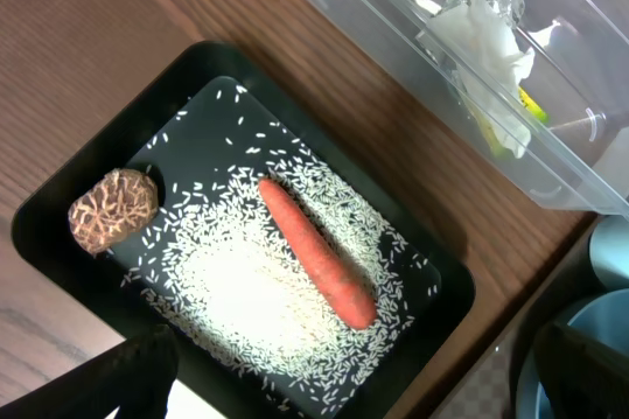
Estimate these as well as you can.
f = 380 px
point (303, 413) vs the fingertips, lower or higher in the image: lower
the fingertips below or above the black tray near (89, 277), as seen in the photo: below
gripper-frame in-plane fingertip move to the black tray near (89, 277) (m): left: 0.187; down: 0.086
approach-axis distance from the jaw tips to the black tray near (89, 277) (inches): 5.7
